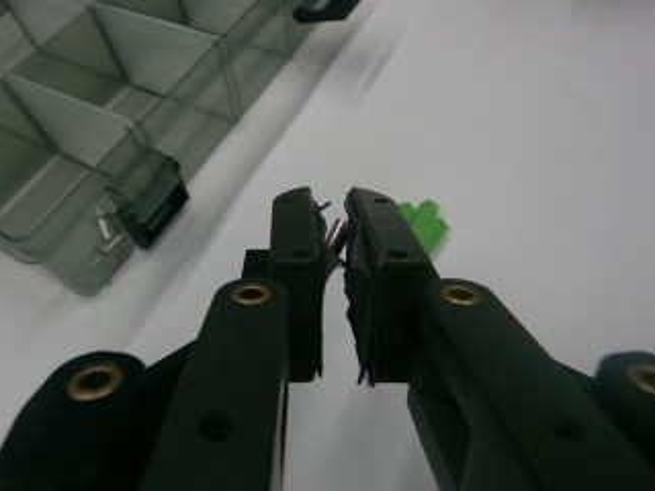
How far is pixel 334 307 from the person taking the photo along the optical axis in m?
0.147

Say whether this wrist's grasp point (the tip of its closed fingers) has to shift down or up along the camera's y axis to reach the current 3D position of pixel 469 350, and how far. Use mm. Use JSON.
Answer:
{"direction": "down", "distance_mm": 20}

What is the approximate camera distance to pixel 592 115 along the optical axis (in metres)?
0.192

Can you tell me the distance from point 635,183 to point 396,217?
5.00 inches

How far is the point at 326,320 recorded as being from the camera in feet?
0.476

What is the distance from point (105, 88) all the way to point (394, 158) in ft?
0.441

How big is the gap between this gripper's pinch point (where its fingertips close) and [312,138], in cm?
9.1

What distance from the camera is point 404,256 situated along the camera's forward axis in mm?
86

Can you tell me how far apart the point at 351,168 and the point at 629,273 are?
103mm

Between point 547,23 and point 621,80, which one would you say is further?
point 547,23

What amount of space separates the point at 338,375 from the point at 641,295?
10.2cm

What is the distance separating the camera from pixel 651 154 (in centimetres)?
18.1

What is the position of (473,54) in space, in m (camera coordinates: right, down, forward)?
(0.069, -0.091, 0.215)

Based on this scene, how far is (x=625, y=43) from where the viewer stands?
215 millimetres

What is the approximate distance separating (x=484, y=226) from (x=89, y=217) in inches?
5.26

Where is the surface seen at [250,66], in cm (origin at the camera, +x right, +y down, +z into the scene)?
(-3.2, -7.4, 18.2)

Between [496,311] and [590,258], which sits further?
[590,258]

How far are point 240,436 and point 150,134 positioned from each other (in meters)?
0.119

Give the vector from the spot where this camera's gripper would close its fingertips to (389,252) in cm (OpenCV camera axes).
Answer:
(1.4, 0.6, -2.2)

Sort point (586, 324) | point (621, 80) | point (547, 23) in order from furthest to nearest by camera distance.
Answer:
point (547, 23) → point (621, 80) → point (586, 324)

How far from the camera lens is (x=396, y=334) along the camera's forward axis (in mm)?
86

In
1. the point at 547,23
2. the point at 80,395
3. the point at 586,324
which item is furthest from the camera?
the point at 547,23

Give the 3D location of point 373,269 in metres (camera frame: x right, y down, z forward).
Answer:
(0.009, 0.005, 0.087)

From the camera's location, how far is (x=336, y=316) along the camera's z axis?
146 millimetres

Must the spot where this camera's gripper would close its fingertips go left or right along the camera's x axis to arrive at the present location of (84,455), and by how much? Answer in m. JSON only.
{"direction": "left", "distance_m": 0.025}

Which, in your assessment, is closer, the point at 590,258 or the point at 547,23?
the point at 590,258

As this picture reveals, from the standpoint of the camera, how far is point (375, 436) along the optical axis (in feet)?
0.420
